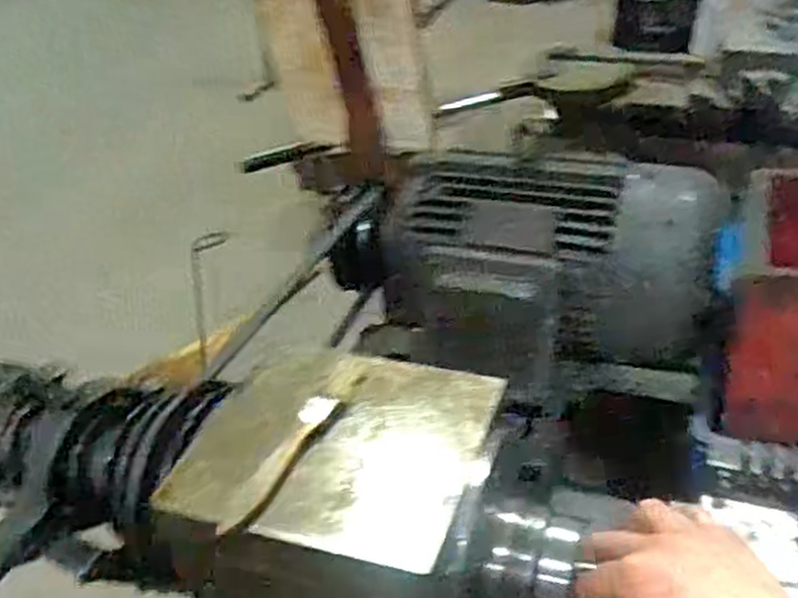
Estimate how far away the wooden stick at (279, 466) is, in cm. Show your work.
Edges: (331, 397), (221, 536)
True size ≈ 10.5 cm
Apparent size = √((331 - 221)² + (536 - 397)²) = 177 px
Focal length ≈ 780 px
Depth = focal length · true size / apparent size = 780 · 10.5 / 177 = 46.3 cm
